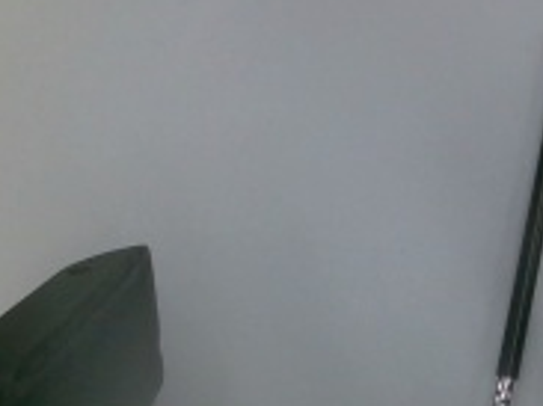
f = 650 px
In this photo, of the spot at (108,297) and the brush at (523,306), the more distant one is the brush at (523,306).
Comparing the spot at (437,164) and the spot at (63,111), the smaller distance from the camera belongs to the spot at (437,164).
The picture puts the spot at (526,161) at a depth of 0.181 m.
